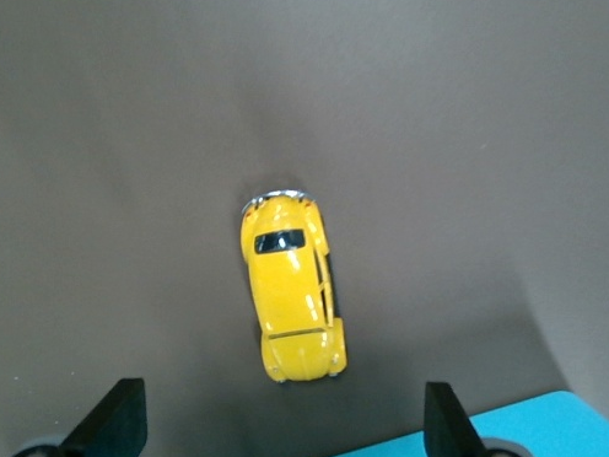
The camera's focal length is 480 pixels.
From this vantage point, how far off is the spot at (x=214, y=321)? A rough figure will do. Don't use digits.
Answer: Twenty-nine centimetres
Camera-to-spot at (x=319, y=441) range? A rough figure will do. Don't use digits.
Answer: Twenty-nine centimetres
Pick the nearer of the spot at (x=395, y=28) and the spot at (x=23, y=381).
Answer: The spot at (x=395, y=28)
Could you estimate how far the spot at (x=176, y=453) is from the camera? A rough figure will do. Don't use digits.
Answer: Thirty centimetres
